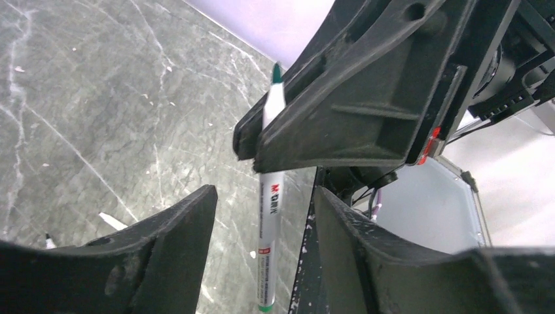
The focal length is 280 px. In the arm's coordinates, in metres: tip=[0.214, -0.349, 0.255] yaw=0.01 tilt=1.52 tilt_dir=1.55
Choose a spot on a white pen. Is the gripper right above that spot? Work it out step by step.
White pen: at (270, 179)
Where the gripper would land: (265, 191)
Error right in the image ~ -0.013 m
Error up in the image ~ -0.014 m, after correcting for the viewing angle (in raw pixels, the point is above the landing spot)
Image right, in the arm's axes = (cos(yaw), sin(yaw)) = (cos(0.01), sin(0.01)) = (1.000, 0.010)
Image up, in the arm's axes = (-sin(yaw), cos(yaw)) = (-0.010, 1.000)
Move = error right * image right + error up * image up = -0.013 * (1.000, 0.010) + (-0.014) * (-0.010, 1.000) = (-0.013, -0.014) m
Goal = tip + move = (0.214, -0.349) + (-0.013, -0.014) = (0.201, -0.363) m
Distance to move = sqrt((-0.013)**2 + (-0.014)**2) = 0.019 m
Lined up (within 0.02 m)? 0.019 < 0.02, so yes
